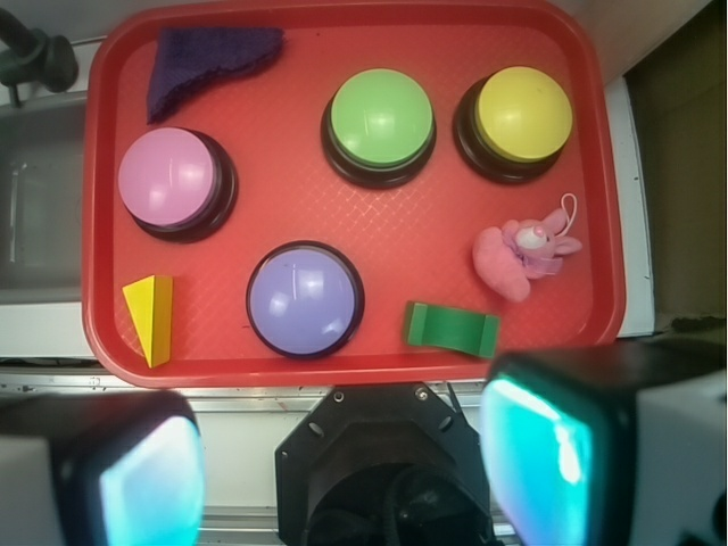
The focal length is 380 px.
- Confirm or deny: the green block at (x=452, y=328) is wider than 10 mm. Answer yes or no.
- yes
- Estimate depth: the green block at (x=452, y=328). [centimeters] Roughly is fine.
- 27 cm
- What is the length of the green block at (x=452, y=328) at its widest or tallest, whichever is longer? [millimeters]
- 64 mm
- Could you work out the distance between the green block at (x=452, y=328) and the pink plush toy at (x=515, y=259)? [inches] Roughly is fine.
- 3 in
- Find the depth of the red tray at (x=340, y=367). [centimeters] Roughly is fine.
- 27 cm
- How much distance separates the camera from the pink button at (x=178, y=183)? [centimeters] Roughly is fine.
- 26 cm
